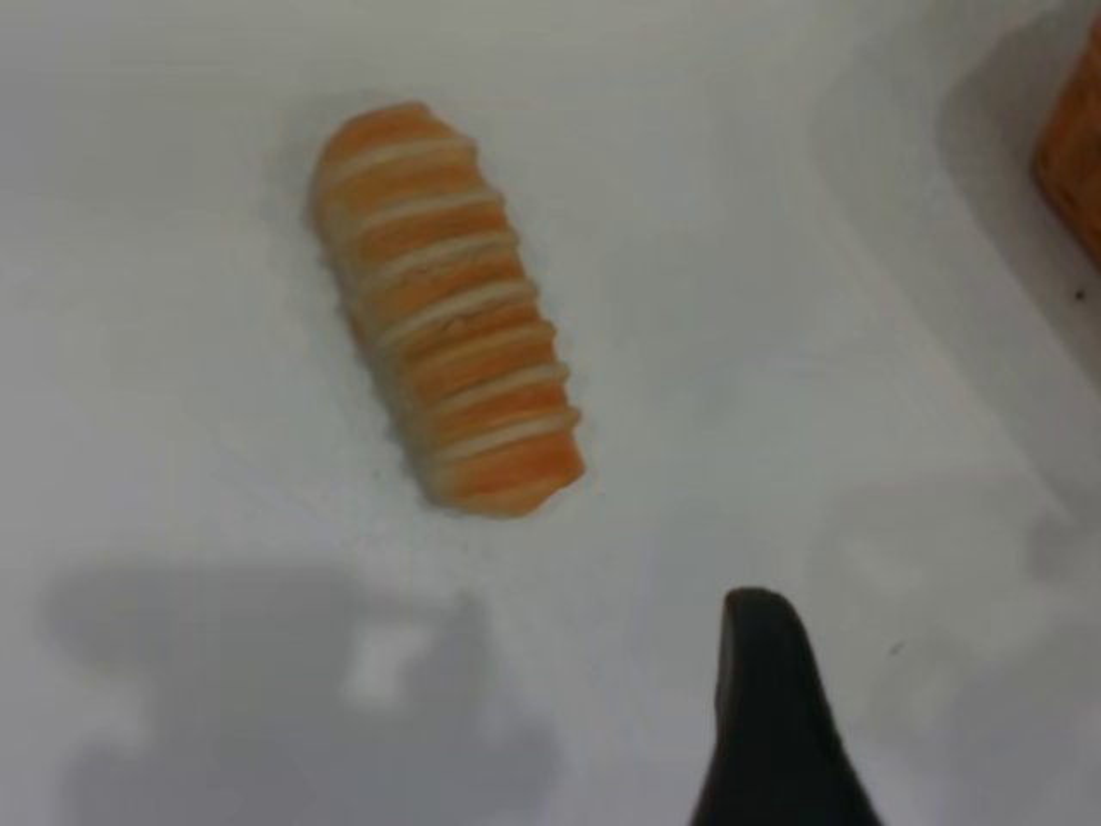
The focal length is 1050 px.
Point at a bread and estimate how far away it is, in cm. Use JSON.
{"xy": [442, 303], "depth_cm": 28.5}
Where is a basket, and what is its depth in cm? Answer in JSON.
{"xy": [1074, 155], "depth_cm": 36.8}
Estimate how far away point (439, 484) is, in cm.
29.5
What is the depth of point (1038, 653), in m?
0.37
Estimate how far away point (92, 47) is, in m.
0.33
